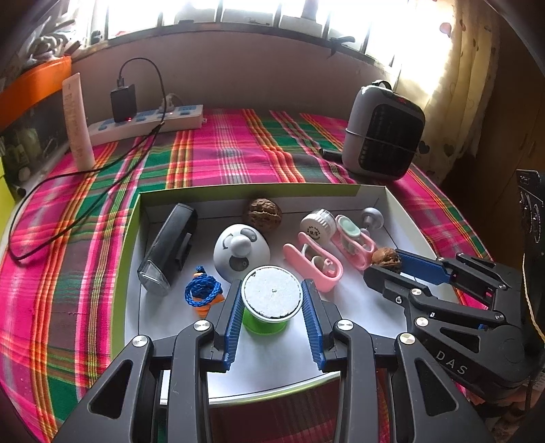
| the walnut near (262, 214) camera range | 158 millimetres. |
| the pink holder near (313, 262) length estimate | 43 millimetres. |
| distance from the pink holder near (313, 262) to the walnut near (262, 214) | 52 millimetres. |
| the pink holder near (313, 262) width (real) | 25 millimetres. |
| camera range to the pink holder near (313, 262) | 150 millimetres. |
